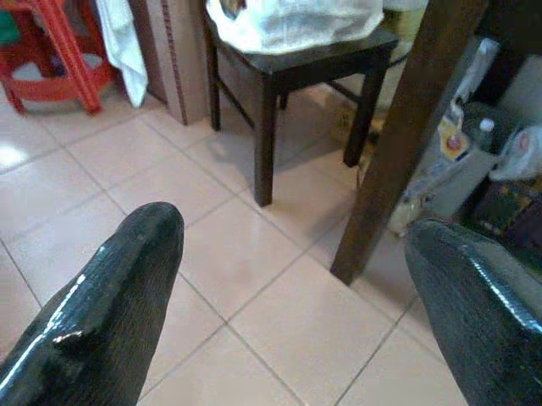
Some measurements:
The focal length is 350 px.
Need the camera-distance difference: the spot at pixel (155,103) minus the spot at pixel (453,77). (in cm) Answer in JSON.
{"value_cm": 82.5}
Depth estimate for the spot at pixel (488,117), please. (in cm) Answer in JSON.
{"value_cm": 97.1}
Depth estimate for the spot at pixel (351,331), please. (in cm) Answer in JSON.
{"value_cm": 77.7}
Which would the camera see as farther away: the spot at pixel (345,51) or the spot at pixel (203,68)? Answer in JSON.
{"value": "spot at pixel (203,68)"}
